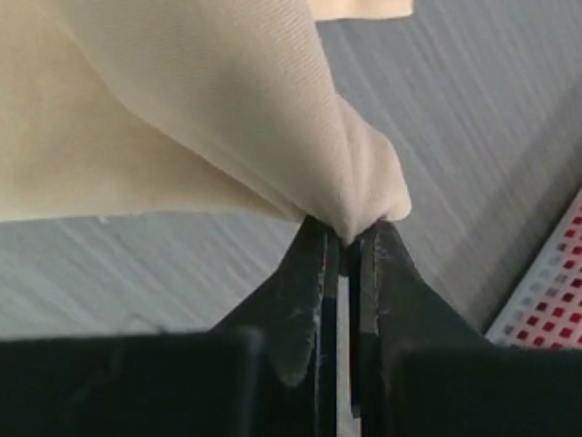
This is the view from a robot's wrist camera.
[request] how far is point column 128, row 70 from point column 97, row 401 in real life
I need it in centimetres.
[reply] They're about 9.7 cm apart.
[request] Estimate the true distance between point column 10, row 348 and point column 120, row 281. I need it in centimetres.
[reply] Just about 26.7 cm.
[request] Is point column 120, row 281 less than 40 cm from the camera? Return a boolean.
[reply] True
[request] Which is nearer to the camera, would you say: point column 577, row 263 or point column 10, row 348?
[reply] I'd say point column 10, row 348.
